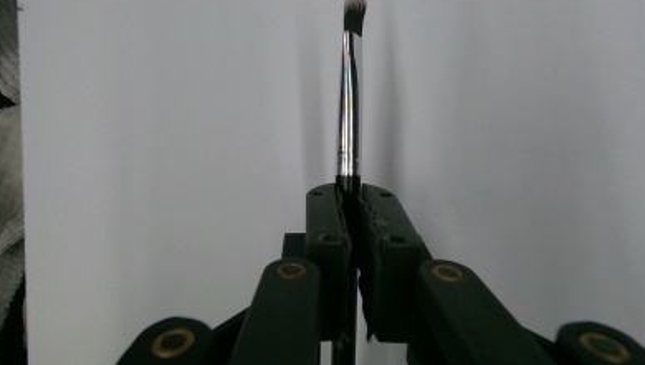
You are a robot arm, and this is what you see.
What's the distance from my viewpoint to pixel (78, 132)? Measure in millimetres. Tell me briefly.
Answer:
148 mm.
Does pixel (111, 131) fall at a range of less than 300 mm from the camera? (yes/no)
Answer:
Yes.
For this image, is the camera closer to pixel (83, 45) or not, when compared with pixel (417, 210)? (yes/no)
Answer:
No.
Checking: how far is pixel (429, 20) from my camera right now? Measure in millimetres. Answer in a sentence.
Answer:
The depth is 140 mm.
Measure the straight-line distance from pixel (83, 45) to pixel (523, 35). Measure in millimetres. Tell me briefly.
Answer:
180 mm or so.
In this picture, how far from the camera is pixel (592, 134)? Measure in millimetres. Answer in a sentence.
Answer:
It's roughly 130 mm from the lens.
camera to pixel (523, 35) distance pls
Measure in millimetres. Answer in a sentence.
Answer:
I'd say 137 mm.
